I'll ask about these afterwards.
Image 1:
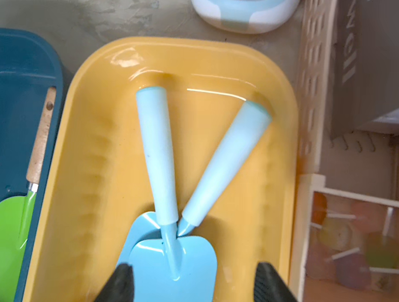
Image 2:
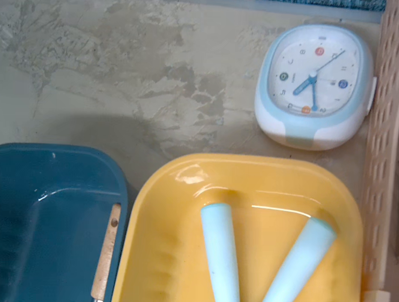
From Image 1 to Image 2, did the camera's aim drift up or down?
up

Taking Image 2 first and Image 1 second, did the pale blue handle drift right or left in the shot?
left

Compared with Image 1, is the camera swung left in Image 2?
yes

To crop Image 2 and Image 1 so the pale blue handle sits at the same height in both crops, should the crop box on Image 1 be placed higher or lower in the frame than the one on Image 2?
higher

